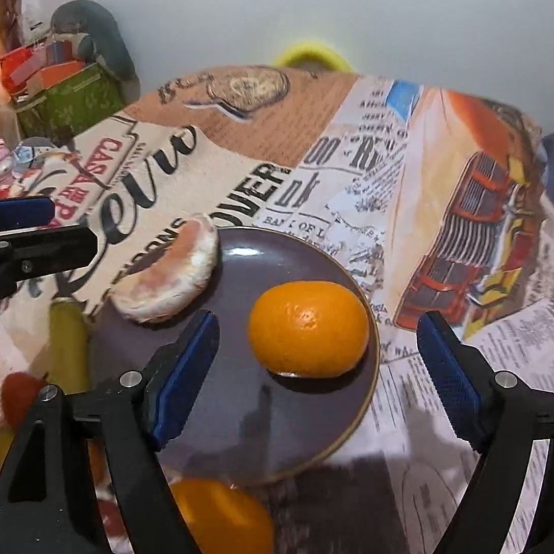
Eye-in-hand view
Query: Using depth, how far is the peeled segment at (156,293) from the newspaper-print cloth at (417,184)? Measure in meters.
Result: 0.257
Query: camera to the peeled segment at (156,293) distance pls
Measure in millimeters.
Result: 195
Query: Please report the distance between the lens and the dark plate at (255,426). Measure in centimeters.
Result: 15.8
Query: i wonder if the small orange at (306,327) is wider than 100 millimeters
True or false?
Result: False.
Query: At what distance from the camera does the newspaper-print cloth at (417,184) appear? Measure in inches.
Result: 12.1
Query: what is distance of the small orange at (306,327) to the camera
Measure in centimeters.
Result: 15.0
